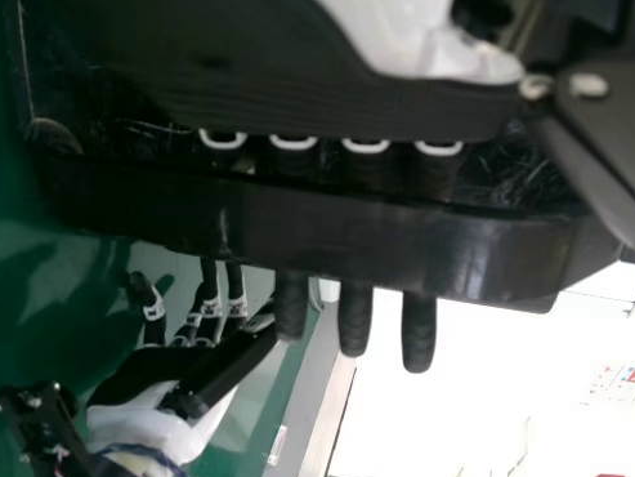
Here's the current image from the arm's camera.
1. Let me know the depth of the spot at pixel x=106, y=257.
The z-distance from the camera to the spot at pixel x=106, y=257 is 28.2 centimetres.
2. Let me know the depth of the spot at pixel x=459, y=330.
The z-distance from the camera to the spot at pixel x=459, y=330 is 80.3 centimetres.
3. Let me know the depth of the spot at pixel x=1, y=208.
The z-distance from the camera to the spot at pixel x=1, y=208 is 20.1 centimetres.
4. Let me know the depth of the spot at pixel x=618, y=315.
The z-distance from the camera to the spot at pixel x=618, y=315 is 66.0 centimetres.
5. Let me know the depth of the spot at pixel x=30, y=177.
The z-distance from the camera to the spot at pixel x=30, y=177 is 21.4 centimetres.
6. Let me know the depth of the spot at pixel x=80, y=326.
The z-distance from the camera to the spot at pixel x=80, y=326 is 27.0 centimetres.
